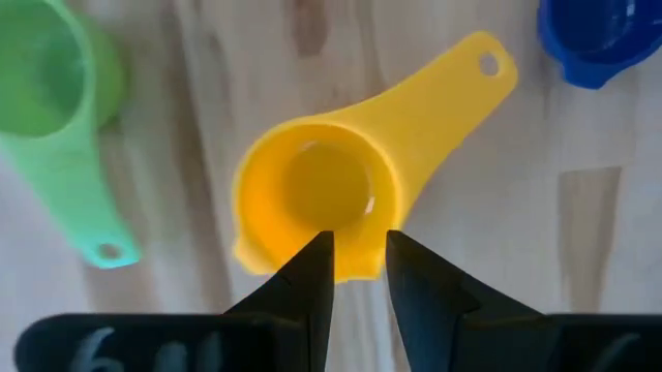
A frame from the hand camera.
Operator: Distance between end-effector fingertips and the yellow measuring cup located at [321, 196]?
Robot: About 6.9 cm straight-line.
